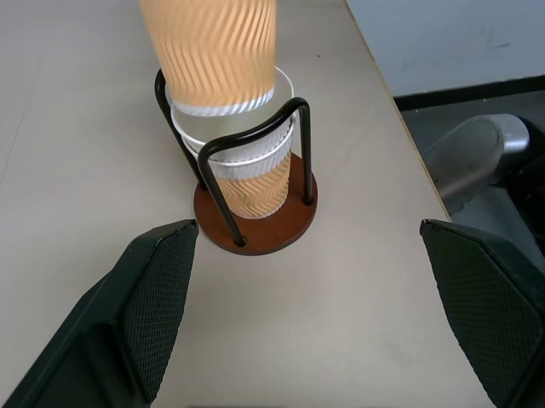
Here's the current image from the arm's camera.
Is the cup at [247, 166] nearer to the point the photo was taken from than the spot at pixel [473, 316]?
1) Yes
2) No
2
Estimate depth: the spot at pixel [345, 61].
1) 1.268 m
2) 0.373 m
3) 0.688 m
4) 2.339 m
2
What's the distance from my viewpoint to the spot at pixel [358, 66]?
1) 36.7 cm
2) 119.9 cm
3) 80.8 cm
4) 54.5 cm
1
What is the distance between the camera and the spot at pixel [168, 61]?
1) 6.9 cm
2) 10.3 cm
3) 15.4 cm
3
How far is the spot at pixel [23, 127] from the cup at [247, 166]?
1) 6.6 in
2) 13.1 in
2
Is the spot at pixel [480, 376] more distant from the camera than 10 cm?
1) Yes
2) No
2
